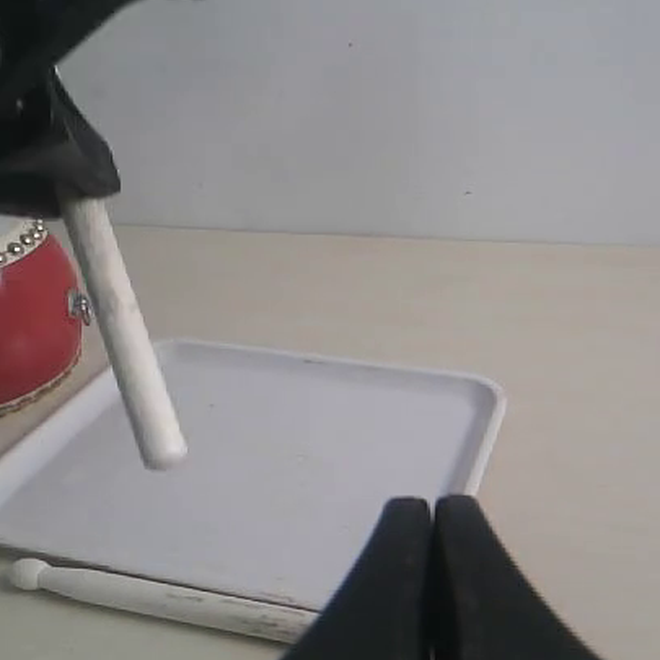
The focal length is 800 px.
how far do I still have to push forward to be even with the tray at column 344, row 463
28.3 cm
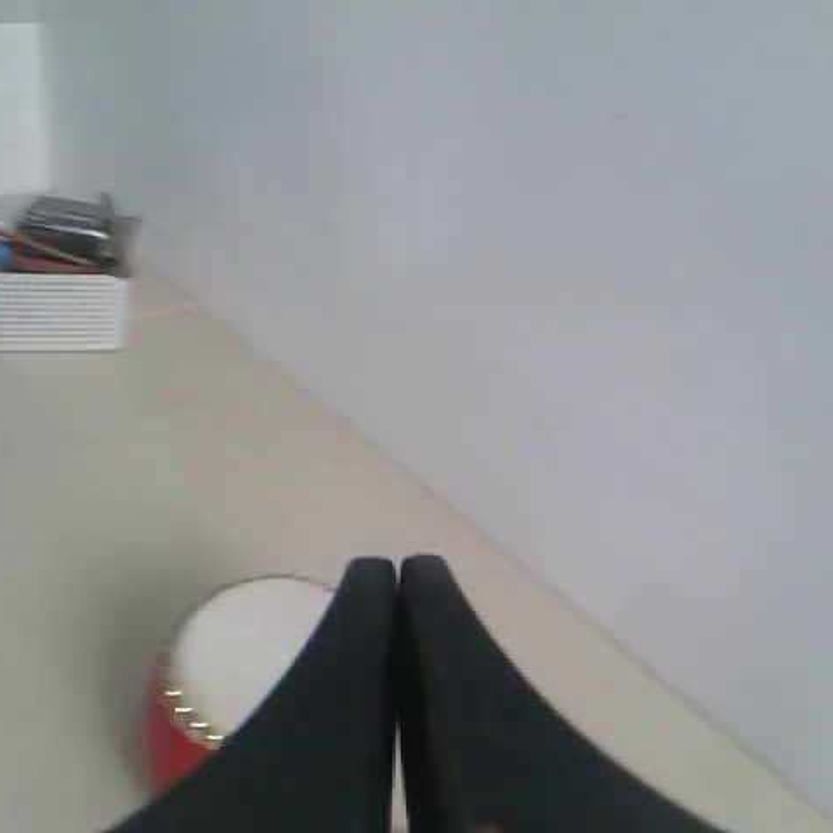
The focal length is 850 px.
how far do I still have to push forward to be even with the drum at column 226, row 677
26.5 cm
